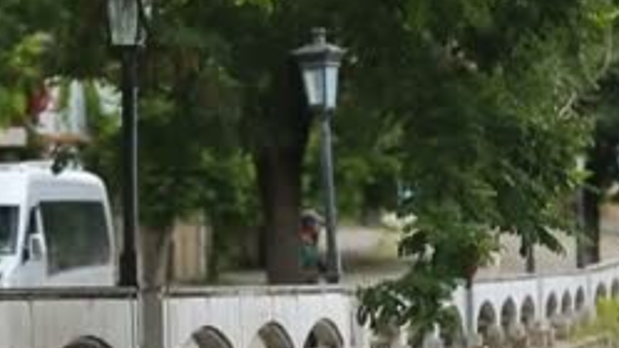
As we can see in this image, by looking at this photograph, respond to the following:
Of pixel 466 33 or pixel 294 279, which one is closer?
pixel 466 33

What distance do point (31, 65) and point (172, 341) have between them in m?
23.1

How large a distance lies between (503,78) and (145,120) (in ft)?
62.4

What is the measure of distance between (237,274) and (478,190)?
4320 centimetres

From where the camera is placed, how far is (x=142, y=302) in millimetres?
18628

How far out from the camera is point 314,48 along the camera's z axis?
25.3 m

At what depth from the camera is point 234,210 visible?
52.7 m

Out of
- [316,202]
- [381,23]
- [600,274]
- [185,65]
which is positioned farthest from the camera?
[316,202]

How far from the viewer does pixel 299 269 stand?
133 ft

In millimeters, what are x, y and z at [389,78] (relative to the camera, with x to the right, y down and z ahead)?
(545, -655, 20184)

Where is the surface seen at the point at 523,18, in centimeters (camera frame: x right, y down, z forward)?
(138, -101, 1907)

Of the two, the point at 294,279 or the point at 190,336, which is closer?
the point at 190,336

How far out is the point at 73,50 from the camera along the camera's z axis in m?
39.7

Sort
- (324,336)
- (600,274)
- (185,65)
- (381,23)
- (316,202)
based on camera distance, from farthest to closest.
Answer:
(316,202), (600,274), (185,65), (324,336), (381,23)

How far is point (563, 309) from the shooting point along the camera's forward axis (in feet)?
132

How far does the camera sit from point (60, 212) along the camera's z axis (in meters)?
34.7

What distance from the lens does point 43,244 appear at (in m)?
33.8

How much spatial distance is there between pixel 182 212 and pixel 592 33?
1072 inches

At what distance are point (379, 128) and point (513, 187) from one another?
467cm

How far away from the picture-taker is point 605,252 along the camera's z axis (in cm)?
7585

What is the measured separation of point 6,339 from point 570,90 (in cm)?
1134

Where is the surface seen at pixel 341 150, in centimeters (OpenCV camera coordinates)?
(54, -39, 4927)

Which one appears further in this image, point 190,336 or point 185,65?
point 185,65
